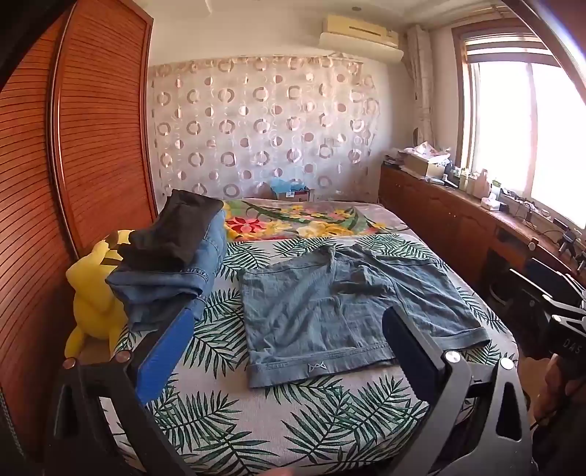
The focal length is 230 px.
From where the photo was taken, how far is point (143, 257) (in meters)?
0.29

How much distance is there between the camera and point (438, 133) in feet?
5.42

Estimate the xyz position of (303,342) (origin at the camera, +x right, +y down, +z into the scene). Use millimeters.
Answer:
(22, 128, 285)

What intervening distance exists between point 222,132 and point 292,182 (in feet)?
2.75

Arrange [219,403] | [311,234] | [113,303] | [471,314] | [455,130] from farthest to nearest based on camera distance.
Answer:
1. [455,130]
2. [311,234]
3. [113,303]
4. [471,314]
5. [219,403]

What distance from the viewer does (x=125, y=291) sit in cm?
26.3

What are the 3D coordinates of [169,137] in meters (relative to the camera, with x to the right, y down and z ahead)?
(-1.147, -1.061, 1.805)

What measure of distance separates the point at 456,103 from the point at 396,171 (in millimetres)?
972

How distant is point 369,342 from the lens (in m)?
0.28

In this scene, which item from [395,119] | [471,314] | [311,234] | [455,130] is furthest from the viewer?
[395,119]

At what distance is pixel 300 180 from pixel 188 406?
215.7cm

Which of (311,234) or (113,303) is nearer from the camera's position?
(113,303)

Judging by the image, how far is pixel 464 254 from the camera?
4.040ft

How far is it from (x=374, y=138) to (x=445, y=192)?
1014 millimetres

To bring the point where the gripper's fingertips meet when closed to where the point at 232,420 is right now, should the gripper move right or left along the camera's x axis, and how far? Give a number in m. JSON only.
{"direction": "left", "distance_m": 0.059}

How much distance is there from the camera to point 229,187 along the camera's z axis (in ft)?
6.97

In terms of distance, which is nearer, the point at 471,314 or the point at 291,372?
the point at 291,372

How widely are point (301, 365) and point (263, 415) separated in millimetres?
80

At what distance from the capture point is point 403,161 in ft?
6.18

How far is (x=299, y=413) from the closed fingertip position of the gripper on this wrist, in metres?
0.17

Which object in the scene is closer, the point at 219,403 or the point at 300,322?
the point at 219,403

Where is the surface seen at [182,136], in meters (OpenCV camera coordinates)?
(-0.998, -1.060, 1.824)

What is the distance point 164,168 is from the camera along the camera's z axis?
194.6cm

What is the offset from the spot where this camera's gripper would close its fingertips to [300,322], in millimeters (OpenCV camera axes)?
(20, 77, 191)

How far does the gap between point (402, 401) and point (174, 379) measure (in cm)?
28.4

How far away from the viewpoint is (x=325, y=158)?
208.8 centimetres

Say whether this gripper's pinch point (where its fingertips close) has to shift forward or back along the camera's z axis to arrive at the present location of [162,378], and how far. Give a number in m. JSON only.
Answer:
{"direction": "back", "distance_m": 0.062}
